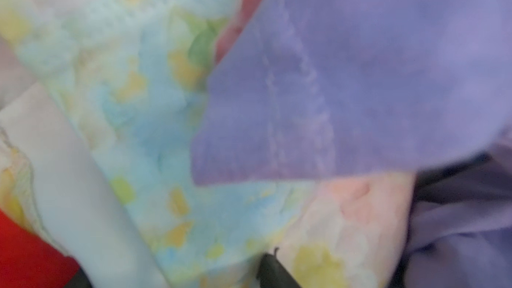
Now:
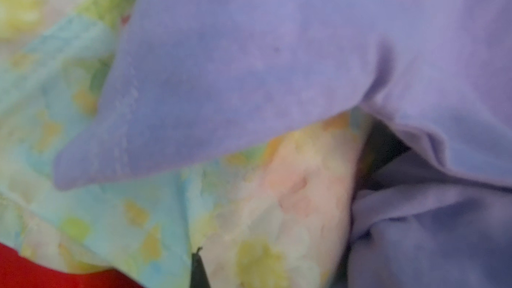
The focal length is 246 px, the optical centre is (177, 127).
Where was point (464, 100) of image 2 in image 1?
out of view
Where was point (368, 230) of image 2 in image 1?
[432, 243]
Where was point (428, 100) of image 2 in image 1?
out of view
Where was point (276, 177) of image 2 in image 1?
[351, 182]
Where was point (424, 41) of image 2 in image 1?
out of view
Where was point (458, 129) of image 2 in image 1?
out of view
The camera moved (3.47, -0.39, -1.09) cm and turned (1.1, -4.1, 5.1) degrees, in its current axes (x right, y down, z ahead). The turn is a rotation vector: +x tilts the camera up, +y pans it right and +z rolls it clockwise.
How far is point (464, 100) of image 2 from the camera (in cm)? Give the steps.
Same point in image 1: out of view, so can't triangulate
Estimated depth ≈ 8.1 cm
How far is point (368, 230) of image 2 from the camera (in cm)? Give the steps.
Same point in image 1: (432, 243)
Lens distortion: small, but non-square pixels can throw off triangulation
Estimated depth ≈ 10.3 cm
